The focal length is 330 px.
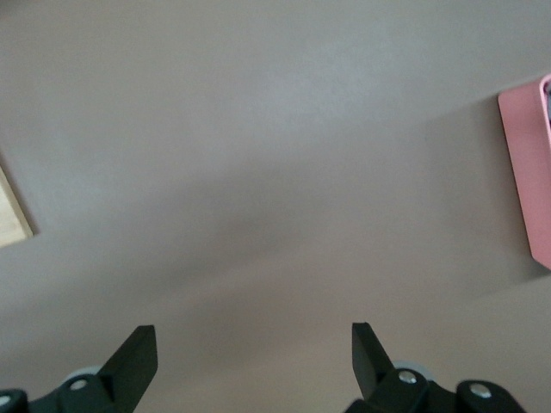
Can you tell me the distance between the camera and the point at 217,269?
589 millimetres

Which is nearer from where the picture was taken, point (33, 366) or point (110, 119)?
point (110, 119)

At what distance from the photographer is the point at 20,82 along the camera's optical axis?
52.6cm

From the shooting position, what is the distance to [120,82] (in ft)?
1.724

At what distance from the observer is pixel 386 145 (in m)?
0.542

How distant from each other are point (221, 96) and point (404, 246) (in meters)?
0.396

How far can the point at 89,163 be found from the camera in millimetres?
553

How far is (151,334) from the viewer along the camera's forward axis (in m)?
0.147

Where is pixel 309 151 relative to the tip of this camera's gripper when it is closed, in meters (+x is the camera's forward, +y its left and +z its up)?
(0.382, -0.063, 0.151)

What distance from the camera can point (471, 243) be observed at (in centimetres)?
57.5

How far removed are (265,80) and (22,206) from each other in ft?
1.528

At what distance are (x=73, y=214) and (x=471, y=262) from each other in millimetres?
698

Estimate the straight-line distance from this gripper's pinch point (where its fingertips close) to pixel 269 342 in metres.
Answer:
0.491

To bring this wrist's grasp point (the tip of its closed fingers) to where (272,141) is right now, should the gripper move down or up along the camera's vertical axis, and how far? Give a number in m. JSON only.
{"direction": "up", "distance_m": 0.168}

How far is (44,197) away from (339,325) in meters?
0.565

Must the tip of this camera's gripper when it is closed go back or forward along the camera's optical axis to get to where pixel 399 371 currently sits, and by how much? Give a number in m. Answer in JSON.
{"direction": "back", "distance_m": 0.055}

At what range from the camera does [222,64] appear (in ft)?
1.701

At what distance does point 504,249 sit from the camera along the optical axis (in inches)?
22.70

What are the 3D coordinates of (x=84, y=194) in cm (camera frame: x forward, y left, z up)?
(56.3, 32.8, 2.2)

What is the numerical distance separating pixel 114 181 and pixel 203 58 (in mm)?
252

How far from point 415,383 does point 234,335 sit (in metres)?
0.559

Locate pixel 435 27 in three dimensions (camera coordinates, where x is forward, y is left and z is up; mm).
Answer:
(504, -241, 277)

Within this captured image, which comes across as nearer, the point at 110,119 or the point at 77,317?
the point at 110,119

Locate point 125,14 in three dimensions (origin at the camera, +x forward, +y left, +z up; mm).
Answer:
(505, 233, 297)

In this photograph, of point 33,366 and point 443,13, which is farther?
point 33,366
